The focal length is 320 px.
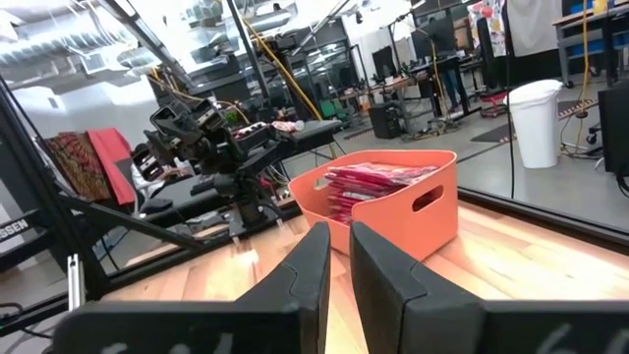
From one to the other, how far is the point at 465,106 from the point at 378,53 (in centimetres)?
153.7

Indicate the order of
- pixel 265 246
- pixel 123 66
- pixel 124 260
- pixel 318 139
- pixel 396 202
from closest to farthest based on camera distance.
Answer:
pixel 396 202
pixel 265 246
pixel 124 260
pixel 318 139
pixel 123 66

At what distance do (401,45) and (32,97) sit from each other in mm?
4623

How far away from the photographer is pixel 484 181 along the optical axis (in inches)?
98.40

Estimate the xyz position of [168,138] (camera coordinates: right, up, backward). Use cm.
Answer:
(-26.2, 7.3, -58.0)

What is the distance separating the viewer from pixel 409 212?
39.9 centimetres

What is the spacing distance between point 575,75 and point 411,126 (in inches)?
77.49

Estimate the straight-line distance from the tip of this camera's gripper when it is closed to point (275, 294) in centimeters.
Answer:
5.2

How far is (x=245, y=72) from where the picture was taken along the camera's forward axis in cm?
455.8

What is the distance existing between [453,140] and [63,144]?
4.180 meters

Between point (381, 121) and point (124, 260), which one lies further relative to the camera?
point (381, 121)

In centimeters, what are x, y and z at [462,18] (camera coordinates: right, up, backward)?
(183.4, 196.1, -388.4)

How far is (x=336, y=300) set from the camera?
1.377ft

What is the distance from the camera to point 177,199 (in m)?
1.038

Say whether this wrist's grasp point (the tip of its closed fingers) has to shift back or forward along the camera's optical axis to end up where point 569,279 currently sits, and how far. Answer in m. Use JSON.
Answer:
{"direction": "forward", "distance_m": 0.222}

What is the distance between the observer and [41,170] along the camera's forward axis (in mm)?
615

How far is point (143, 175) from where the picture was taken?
1.897 ft

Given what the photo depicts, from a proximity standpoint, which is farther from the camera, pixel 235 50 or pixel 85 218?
pixel 235 50

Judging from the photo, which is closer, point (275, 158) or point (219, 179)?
point (219, 179)

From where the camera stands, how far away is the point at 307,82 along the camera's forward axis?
16.696ft

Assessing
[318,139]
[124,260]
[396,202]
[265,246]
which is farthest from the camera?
[318,139]

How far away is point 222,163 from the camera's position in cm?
70.4

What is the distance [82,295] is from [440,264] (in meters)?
0.657

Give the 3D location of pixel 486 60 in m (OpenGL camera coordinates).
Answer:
(2.167, 1.475, -3.969)

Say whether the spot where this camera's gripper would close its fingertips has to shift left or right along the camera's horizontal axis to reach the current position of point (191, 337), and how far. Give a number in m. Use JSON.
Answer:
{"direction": "left", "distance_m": 0.024}

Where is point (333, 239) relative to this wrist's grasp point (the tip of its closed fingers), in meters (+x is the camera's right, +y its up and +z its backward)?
(0.023, -0.079, -0.404)

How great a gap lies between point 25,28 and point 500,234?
4685 millimetres
